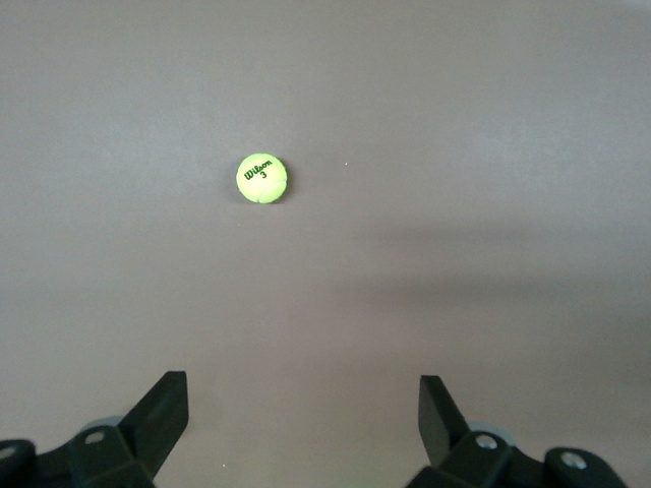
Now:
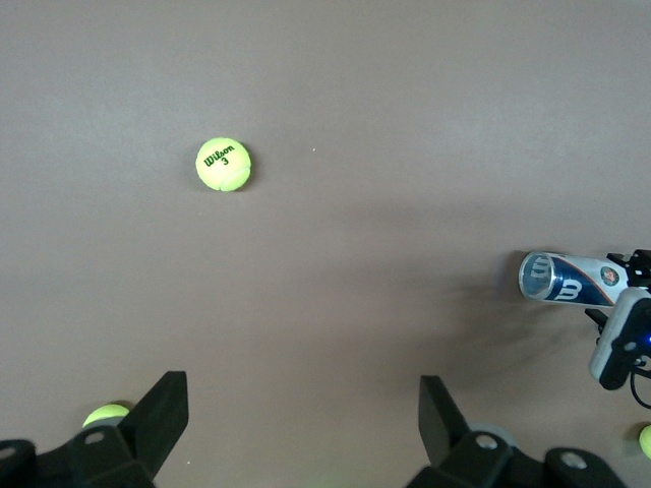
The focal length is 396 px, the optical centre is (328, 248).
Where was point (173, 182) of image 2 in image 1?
[215, 195]
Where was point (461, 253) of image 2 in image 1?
[491, 263]
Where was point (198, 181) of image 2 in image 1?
[238, 194]
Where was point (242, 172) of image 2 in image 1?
[279, 185]
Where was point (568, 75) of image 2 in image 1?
[597, 87]
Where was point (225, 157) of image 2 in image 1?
[263, 171]
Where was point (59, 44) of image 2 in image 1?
[118, 73]
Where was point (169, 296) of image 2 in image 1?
[209, 302]
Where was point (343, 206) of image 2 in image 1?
[374, 217]
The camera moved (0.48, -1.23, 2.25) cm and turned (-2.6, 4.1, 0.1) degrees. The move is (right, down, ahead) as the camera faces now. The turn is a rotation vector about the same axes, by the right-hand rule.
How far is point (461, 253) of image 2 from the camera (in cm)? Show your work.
In image 1: (491, 263)
Lens distortion: small
With the camera's turn undone = (491, 263) rotated by (2.6, -4.1, -0.1) degrees = (459, 245)
Shift in y = 245 − 253 = -8 px, too small to triangulate
Depth ≈ 61.1 cm
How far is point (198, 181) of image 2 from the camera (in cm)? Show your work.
In image 1: (238, 194)
Lens distortion: small
With the camera's turn undone = (238, 194) rotated by (2.6, -4.1, -0.1) degrees = (207, 175)
Shift in x = 207 − 198 = 9 px, too small to triangulate
Depth ≈ 54.8 cm
